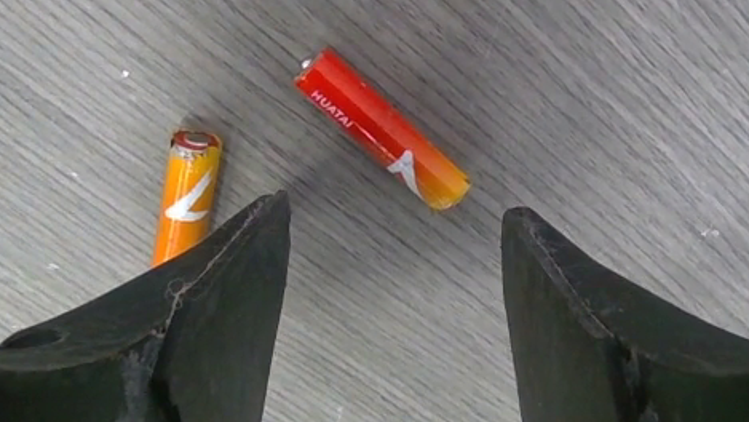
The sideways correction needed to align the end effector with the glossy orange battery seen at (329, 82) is 0.5in to the left.
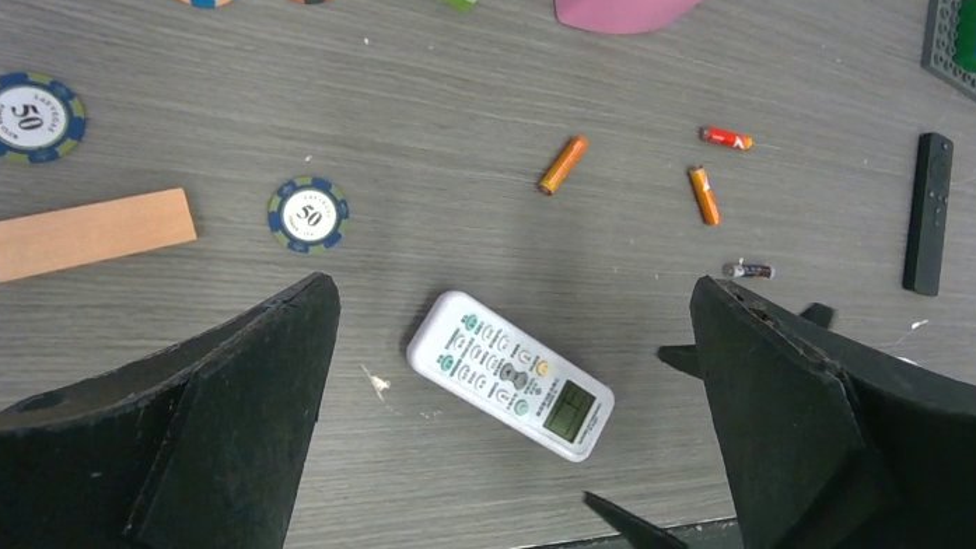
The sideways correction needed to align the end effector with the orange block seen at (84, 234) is 7.6in to the left.
